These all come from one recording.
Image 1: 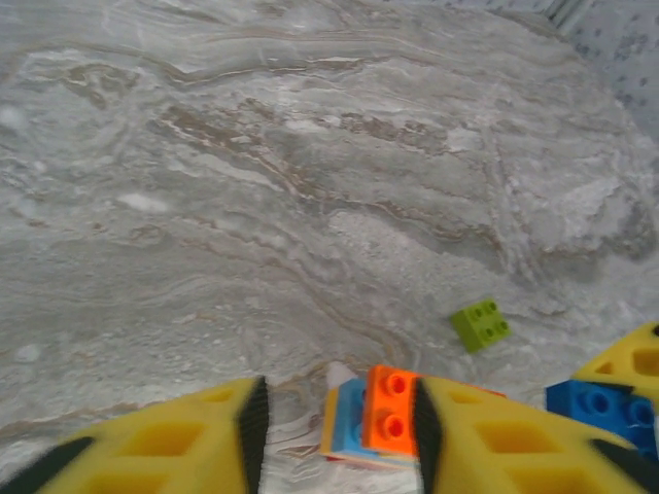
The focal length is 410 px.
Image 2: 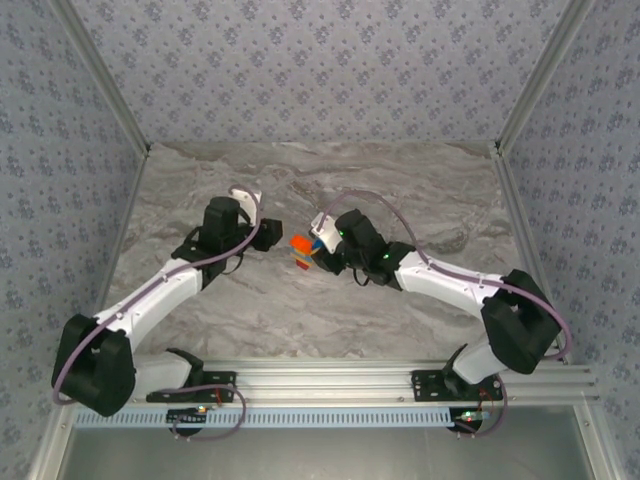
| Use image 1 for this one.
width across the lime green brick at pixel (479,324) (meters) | 0.04 |
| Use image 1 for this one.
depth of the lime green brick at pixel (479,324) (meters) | 0.30 |
